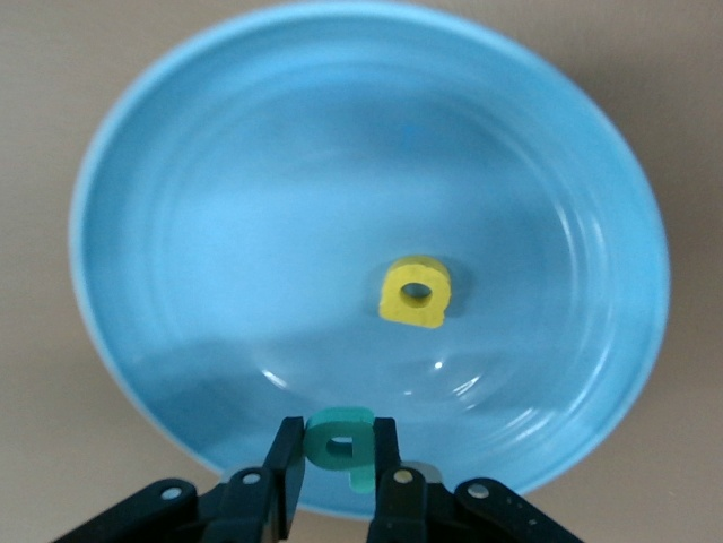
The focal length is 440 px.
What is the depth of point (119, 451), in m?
0.23
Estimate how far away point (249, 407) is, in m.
0.19
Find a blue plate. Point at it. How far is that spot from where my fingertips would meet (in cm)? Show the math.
Where the fingertips would meet: at (337, 442), depth ≈ 16.4 cm
Blue plate: at (282, 226), depth ≈ 15.6 cm
Ahead = object depth − fingertip depth = 15.6 − 16.4 = -0.8 cm
Right of the fingertips ≈ -1.9 cm
Down from the fingertips ≈ -8.0 cm
Straight-line distance = √(ahead² + right² + down²) = √((-0.8)² + (-1.9)² + (-8.0)²) = 8.3 cm
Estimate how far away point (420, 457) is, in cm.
19.1
